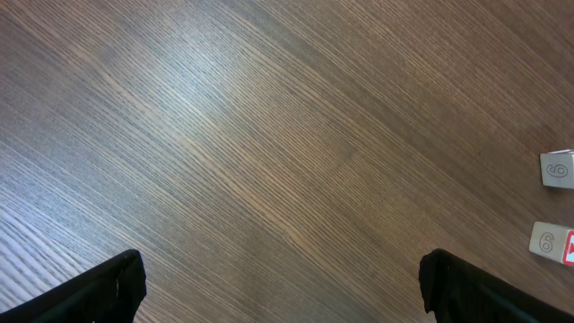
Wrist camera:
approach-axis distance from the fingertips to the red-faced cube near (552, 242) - 12.8cm
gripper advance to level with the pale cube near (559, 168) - 15.6cm
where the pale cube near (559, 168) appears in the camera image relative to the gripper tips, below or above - above
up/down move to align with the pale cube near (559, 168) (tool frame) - 4.4cm down
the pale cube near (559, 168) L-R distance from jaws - 23.9cm right
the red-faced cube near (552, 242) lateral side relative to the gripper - right
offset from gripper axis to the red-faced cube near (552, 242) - 23.4cm right, 10.4cm down
